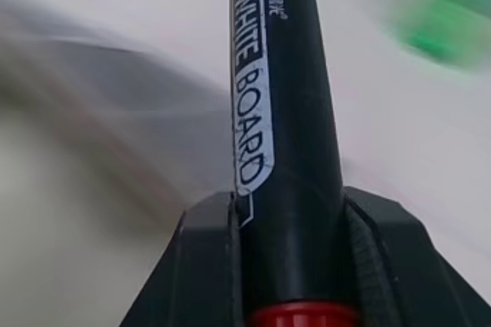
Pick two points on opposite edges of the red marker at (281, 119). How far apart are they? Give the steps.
Physical span: about 1.8 cm
Opposite edges: (233, 123), (334, 116)
Span in pixels = sqrt((334 - 233)^2 + (123 - 116)^2) = 101 px
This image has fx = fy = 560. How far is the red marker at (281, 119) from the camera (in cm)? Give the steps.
Distance = focal length * physical span / span in pixels = 560 * 1.8 / 101 = 10.0 cm
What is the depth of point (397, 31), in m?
0.50
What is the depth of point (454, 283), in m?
0.07
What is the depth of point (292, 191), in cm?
8.6
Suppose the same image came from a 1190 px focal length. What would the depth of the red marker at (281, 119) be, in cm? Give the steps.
Distance = focal length * physical span / span in pixels = 1190 * 1.8 / 101 = 21.2 cm
